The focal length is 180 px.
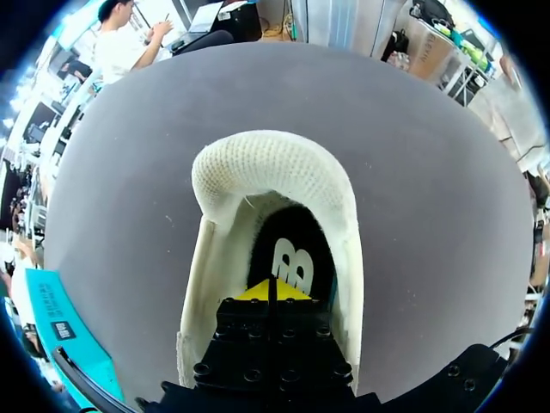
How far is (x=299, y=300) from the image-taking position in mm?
81

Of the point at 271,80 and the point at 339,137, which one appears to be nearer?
the point at 339,137

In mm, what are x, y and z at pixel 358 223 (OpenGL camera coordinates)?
(75, -11, -147)

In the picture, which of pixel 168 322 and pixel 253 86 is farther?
pixel 253 86

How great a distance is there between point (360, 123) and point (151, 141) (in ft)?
0.881

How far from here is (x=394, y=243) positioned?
138mm

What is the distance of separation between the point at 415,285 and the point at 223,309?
0.172 m

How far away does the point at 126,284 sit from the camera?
0.525ft

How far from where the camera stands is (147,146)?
19.9 cm

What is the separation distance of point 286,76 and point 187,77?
17.8 cm

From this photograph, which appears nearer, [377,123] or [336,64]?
[377,123]

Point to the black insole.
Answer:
[296, 259]

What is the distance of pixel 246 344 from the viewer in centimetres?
5.6

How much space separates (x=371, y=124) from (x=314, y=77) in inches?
3.93

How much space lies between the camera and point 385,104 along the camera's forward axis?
0.171 meters

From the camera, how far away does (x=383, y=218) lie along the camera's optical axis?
0.474ft

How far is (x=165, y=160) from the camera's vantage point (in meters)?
0.187

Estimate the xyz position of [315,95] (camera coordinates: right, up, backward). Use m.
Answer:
(0.051, 0.137, -0.182)
